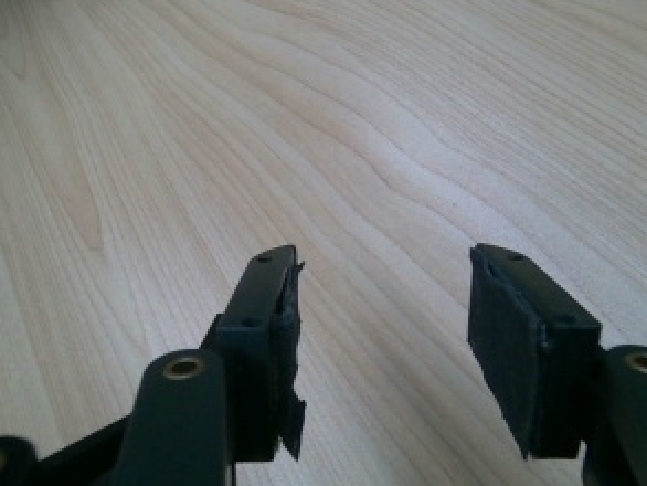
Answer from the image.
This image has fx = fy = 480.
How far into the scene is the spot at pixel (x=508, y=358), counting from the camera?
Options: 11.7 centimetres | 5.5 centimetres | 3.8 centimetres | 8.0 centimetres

8.0 centimetres

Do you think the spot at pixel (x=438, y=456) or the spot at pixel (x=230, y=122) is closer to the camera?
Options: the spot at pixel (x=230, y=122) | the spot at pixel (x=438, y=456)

the spot at pixel (x=438, y=456)

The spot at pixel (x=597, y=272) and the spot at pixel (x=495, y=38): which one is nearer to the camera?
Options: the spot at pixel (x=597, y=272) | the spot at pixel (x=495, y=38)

the spot at pixel (x=597, y=272)

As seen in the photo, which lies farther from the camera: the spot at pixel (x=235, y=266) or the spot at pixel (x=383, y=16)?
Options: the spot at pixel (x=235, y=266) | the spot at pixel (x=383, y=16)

the spot at pixel (x=383, y=16)

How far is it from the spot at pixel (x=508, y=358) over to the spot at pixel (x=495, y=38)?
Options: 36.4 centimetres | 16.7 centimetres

16.7 centimetres

